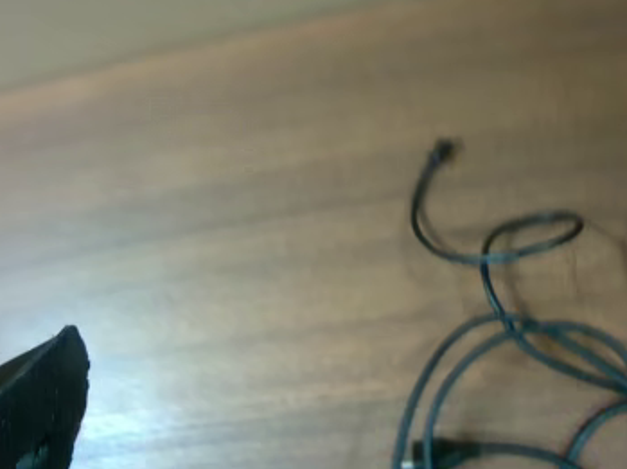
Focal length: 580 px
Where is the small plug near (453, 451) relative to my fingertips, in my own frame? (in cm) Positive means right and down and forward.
[+5.3, +25.7, +18.8]
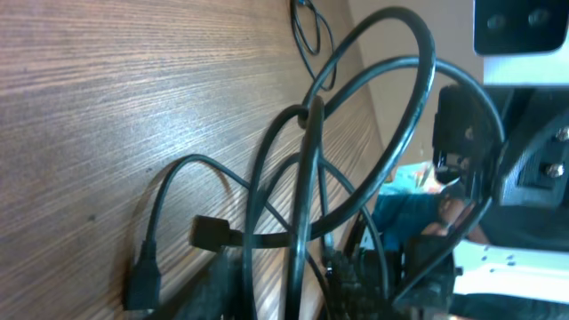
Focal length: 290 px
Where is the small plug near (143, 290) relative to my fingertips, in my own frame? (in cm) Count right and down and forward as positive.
[-8.9, +8.1, +5.5]
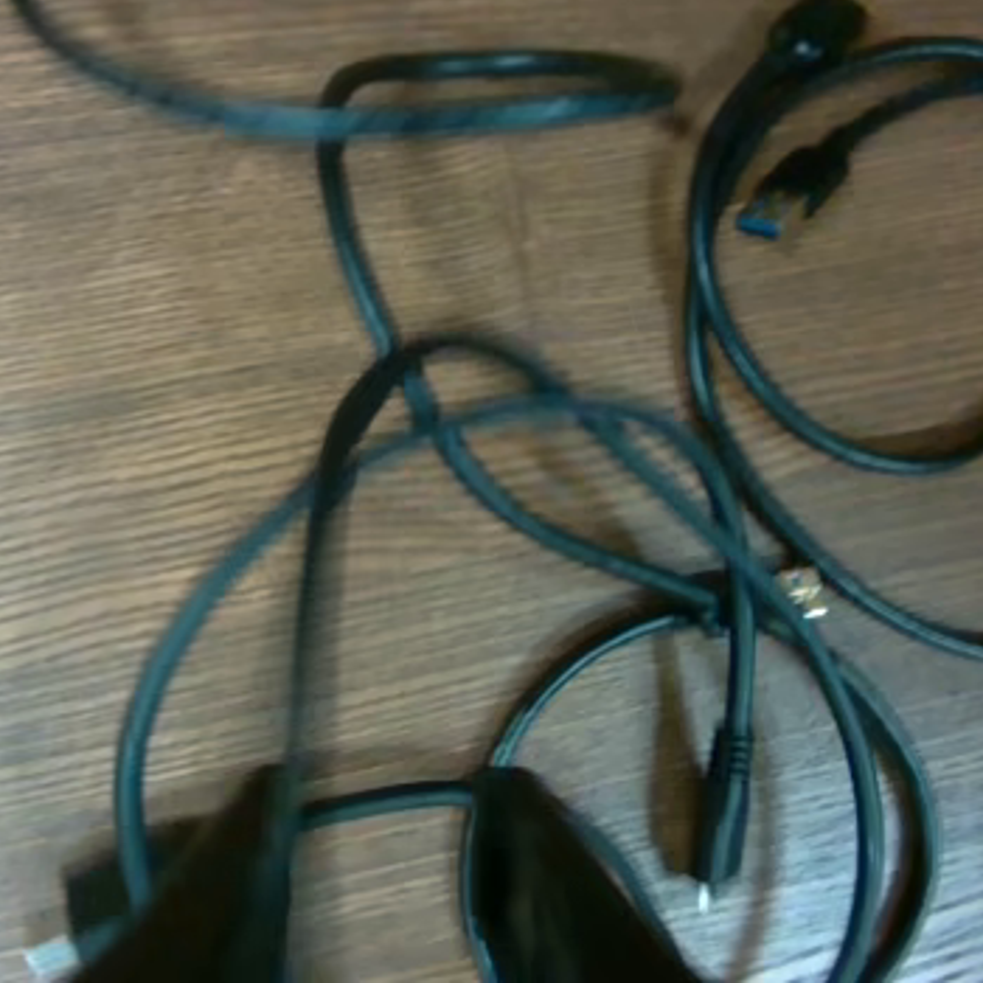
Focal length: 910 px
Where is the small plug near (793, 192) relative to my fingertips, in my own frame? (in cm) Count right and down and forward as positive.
[+9.9, -4.1, +16.5]
